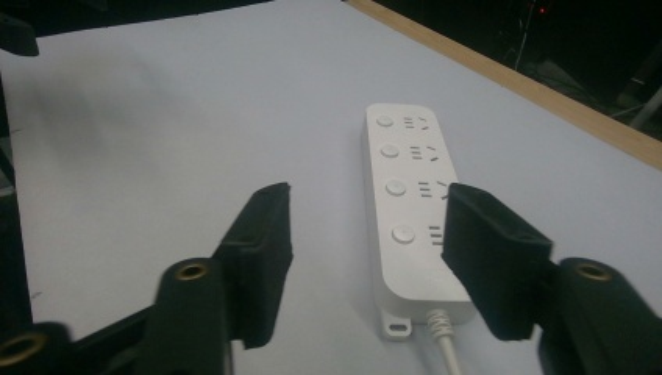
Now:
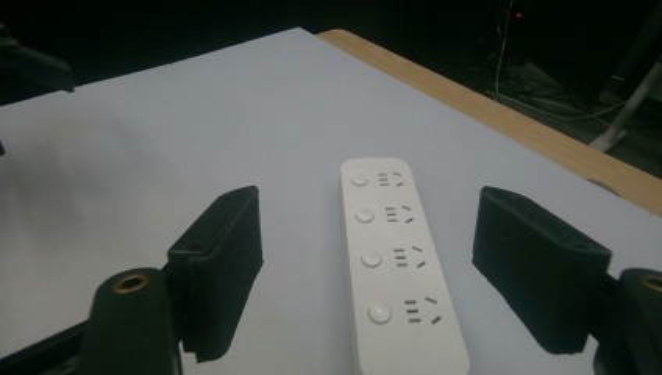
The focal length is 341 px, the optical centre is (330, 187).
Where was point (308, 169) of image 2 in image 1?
[331, 115]
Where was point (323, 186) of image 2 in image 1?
[346, 131]
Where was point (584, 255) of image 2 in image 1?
on the gripper
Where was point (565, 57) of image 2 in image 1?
[587, 55]
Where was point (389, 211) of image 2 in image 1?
[414, 150]
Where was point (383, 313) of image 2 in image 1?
[406, 234]
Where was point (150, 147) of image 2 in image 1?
[175, 85]
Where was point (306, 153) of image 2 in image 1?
[330, 102]
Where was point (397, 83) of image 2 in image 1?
[422, 48]
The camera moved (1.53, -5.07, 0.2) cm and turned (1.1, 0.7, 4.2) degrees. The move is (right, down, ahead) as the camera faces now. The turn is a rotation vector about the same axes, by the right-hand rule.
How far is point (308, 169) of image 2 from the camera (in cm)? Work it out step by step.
In image 1: (331, 115)
Lens distortion: small
With the camera's turn undone = (331, 115) rotated by (-1.1, -0.7, -4.2) degrees = (322, 122)
Parallax in y = 122 − 169 = -47 px
Pixels from centre = 122 − 187 = -65 px
Depth = (focal length × move down − pixels from centre × move ahead) / parallax = (341 × (-5.07) − (-65) × 0.2) / (-47) = (-1728.87 − (-13)) / (-47) = -1715.87 / (-47) = 36.5 cm
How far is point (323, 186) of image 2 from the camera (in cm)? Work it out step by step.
In image 1: (346, 131)
Lens distortion: small
With the camera's turn undone = (346, 131) rotated by (-1.1, -0.7, -4.2) degrees = (338, 137)
Parallax in y = 137 − 186 = -49 px
Pixels from centre = 137 − 187 = -50 px
Depth = (focal length × move down − pixels from centre × move ahead) / parallax = (341 × (-5.07) − (-50) × 0.2) / (-49) = (-1728.87 − (-10)) / (-49) = -1718.87 / (-49) = 35.1 cm
